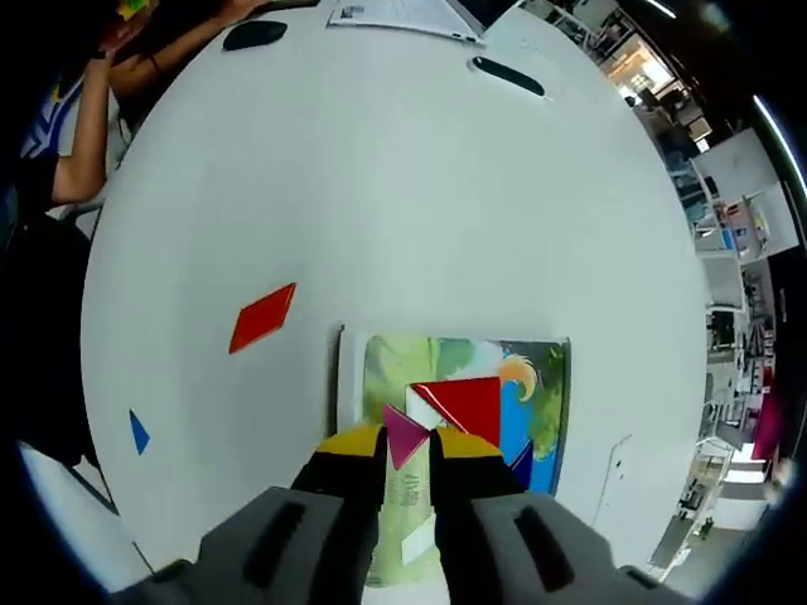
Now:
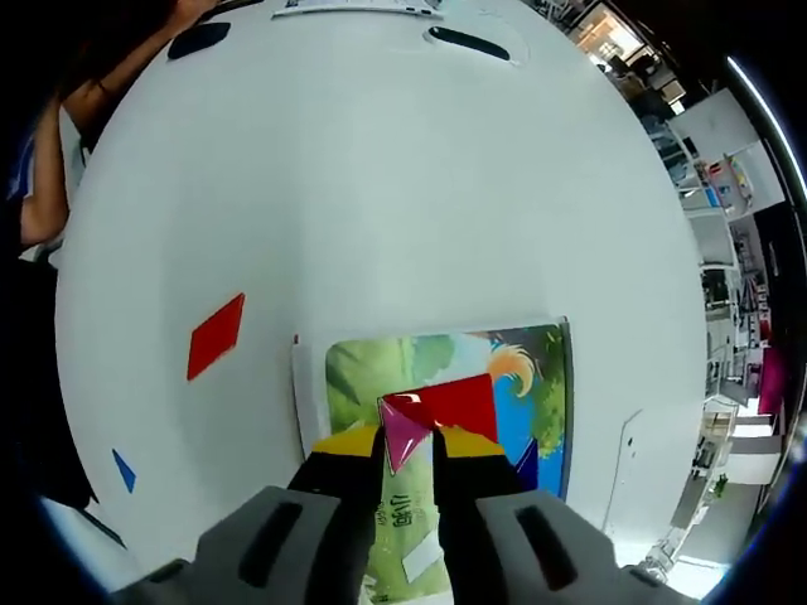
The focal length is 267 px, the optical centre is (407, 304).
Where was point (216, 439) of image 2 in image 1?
[247, 409]
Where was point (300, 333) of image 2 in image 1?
[346, 322]
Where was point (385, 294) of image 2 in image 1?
[418, 299]
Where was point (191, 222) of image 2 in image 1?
[248, 212]
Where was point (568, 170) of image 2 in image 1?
[587, 206]
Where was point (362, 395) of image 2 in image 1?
[393, 381]
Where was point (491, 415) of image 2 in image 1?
[496, 413]
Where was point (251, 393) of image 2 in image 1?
[290, 371]
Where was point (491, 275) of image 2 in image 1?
[508, 294]
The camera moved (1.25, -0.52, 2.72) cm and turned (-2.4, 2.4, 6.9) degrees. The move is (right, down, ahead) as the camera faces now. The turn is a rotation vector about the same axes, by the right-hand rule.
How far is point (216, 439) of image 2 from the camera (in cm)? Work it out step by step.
Match in image 1: (247, 409)
Lens distortion: too large to triangulate
Depth: about 11.5 cm
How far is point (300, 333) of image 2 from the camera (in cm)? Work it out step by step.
Match in image 1: (346, 322)
Lens distortion: small
Corrected for the turn = (346, 322) rotated by (2.4, -2.4, -6.9) degrees = (336, 319)
Disparity in x = 336 - 300 = 36 px
Pixels from centre = 336 - 407 = -71 px
Depth = (focal length * move right - pixels from centre * move ahead) / disparity = (267 * 1.25 - (-71) * 2.72) / 36 = (333.75 - (-193.12)) / 36 = 526.87 / 36 = 14.6 cm
